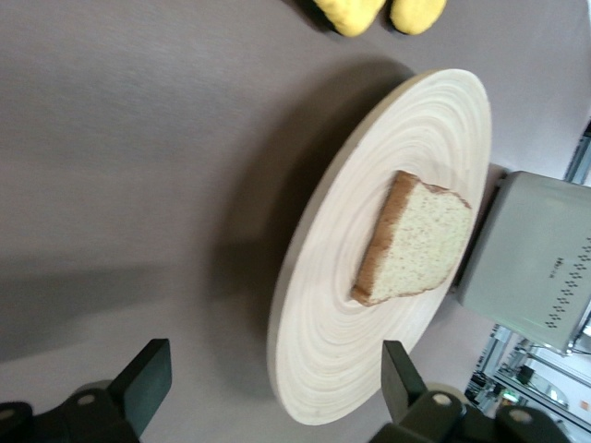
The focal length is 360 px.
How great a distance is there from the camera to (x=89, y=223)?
14.6 cm

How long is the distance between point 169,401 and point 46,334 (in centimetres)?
9.4

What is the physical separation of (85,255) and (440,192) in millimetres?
276

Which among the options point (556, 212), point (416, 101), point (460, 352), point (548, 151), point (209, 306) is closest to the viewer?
point (209, 306)

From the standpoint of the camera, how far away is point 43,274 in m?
0.140

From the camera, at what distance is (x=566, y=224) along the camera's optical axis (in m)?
0.504

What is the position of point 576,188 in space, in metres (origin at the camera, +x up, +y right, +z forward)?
(0.053, 0.403, 0.514)

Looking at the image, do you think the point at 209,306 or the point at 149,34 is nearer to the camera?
the point at 149,34

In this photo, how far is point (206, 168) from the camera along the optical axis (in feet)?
0.580

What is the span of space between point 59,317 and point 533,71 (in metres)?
0.619

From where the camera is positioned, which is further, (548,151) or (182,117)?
(548,151)

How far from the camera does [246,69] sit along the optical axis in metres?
0.173

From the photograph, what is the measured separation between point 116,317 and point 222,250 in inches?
2.46

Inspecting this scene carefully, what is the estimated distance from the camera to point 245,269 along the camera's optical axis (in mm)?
223

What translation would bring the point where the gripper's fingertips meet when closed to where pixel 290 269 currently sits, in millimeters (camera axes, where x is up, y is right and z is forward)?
(40, 6, 22)

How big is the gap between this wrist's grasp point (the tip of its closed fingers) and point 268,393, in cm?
15.2

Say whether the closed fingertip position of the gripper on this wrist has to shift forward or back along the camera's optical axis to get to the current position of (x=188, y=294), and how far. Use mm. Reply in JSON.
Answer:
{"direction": "forward", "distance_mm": 33}

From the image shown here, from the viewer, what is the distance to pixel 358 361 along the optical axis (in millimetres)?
326

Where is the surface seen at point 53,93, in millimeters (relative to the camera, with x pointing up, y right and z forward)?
(45, -84, 122)

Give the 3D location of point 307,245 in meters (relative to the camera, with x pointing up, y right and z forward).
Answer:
(-0.011, 0.005, 0.194)

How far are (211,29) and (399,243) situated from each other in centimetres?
21.2

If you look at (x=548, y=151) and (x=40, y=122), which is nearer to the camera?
(x=40, y=122)

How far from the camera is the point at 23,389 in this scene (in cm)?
15.0

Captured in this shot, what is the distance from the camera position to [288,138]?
0.689 ft

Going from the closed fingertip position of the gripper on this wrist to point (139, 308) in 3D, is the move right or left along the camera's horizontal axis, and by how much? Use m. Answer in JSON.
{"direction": "left", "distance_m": 0.069}

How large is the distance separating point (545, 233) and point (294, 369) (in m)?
0.471

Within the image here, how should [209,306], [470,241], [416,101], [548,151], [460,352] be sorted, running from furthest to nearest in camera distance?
[460,352] > [548,151] > [470,241] > [416,101] > [209,306]
